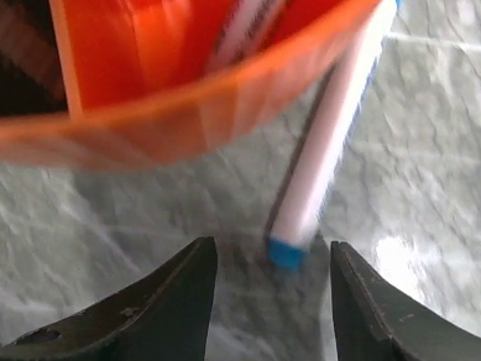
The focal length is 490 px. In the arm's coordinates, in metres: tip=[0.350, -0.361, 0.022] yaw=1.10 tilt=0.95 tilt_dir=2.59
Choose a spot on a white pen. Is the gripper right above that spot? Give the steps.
White pen: at (294, 228)
Where the gripper would land: (271, 250)
Gap right in the picture ≈ 0.008 m
Gap up in the picture ≈ 0.007 m
Picture right, in the arm's axes = (cos(yaw), sin(yaw)) = (cos(1.10), sin(1.10)) = (0.454, 0.891)
Picture up, in the arm's axes = (-sin(yaw), cos(yaw)) = (-0.891, 0.454)
Move = gap right * picture right + gap up * picture up = 0.008 * (0.454, 0.891) + 0.007 * (-0.891, 0.454) = (-0.003, 0.010) m
Target = tip + move = (0.350, -0.361) + (-0.003, 0.010) = (0.347, -0.351) m
Length of the move = sqrt((-0.003)^2 + 0.010^2) = 0.010 m
Lined up (within 0.02 m)? 0.010 < 0.02, so yes
